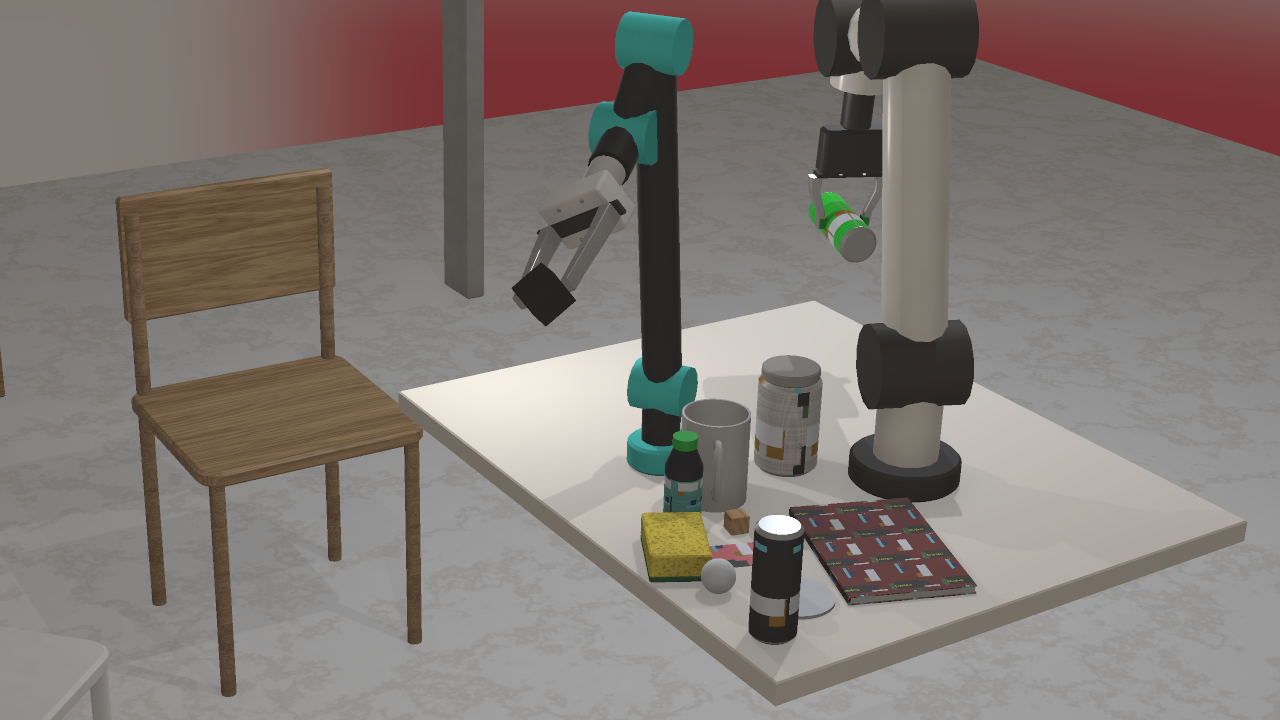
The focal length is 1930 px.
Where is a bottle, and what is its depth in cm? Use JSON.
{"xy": [683, 475], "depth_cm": 227.1}
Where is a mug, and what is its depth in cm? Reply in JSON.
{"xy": [721, 450], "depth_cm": 230.6}
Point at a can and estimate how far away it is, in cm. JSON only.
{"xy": [845, 229], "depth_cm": 262.0}
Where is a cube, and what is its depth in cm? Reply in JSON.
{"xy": [736, 521], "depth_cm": 230.2}
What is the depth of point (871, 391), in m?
2.389
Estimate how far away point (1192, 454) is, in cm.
467.4
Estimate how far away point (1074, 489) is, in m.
2.453
